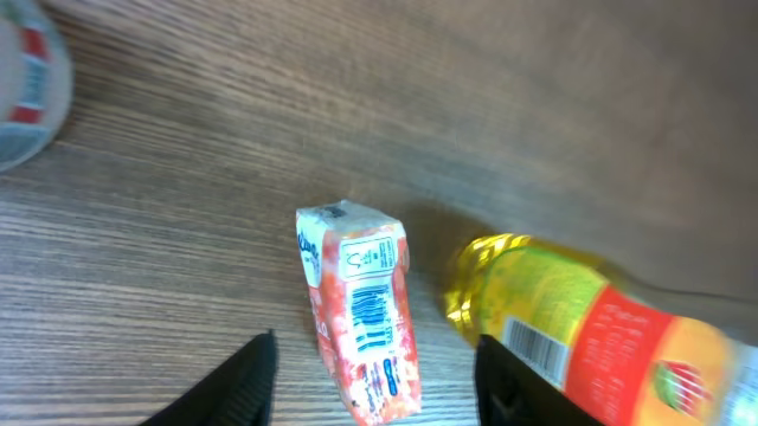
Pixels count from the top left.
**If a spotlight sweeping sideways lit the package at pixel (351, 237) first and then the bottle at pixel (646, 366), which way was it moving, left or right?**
right

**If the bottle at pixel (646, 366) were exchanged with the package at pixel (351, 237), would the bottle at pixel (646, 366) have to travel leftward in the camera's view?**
yes

